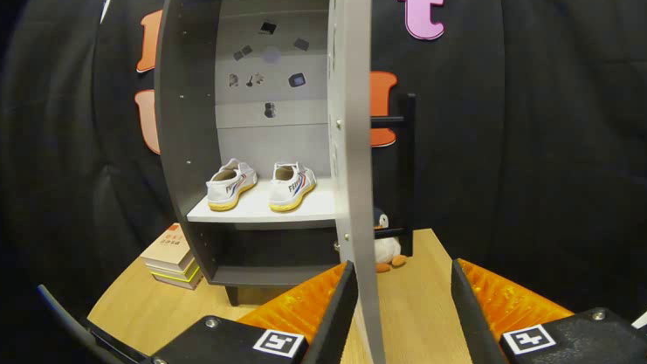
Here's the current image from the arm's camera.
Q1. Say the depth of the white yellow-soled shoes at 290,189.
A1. It's roughly 59.0 cm from the lens.

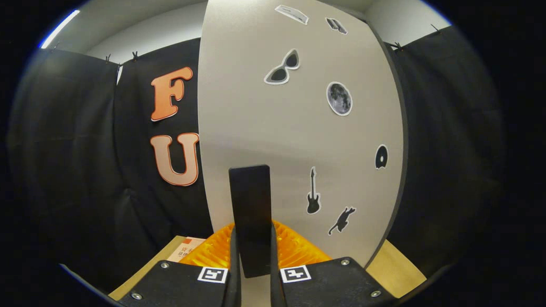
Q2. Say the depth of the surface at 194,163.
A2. It's roughly 75.3 cm from the lens.

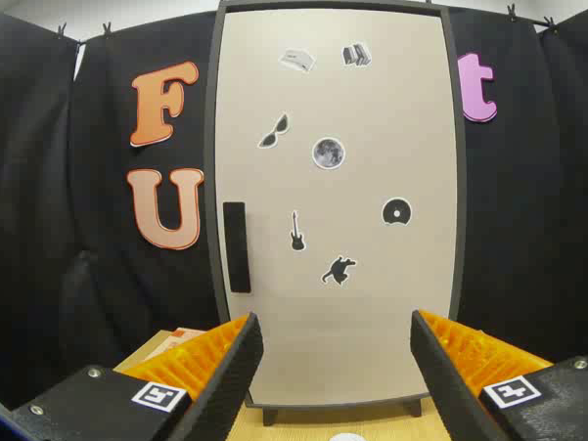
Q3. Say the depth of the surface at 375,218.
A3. It's roughly 41.5 cm from the lens.

